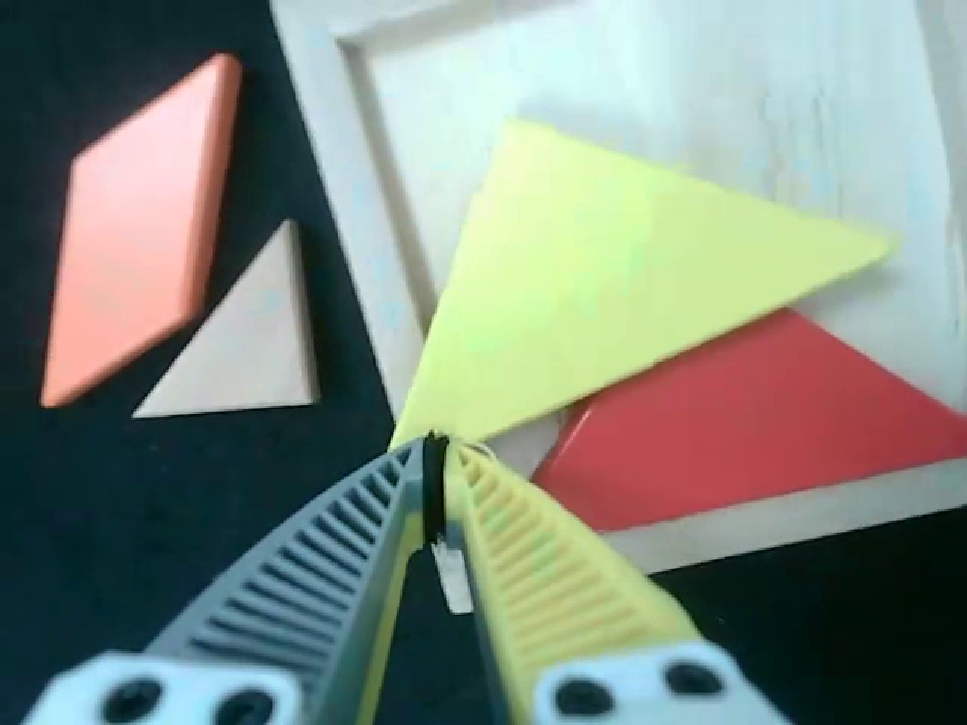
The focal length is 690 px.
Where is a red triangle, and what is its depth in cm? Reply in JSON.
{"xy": [756, 416], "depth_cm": 12.5}
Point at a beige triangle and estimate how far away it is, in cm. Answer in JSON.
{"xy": [244, 340], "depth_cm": 12.6}
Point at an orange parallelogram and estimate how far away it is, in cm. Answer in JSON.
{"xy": [138, 227], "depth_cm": 12.5}
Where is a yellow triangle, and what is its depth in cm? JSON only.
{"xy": [620, 295], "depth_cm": 11.9}
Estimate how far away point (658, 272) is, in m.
0.118
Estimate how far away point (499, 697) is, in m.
0.081
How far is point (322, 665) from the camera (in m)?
0.077
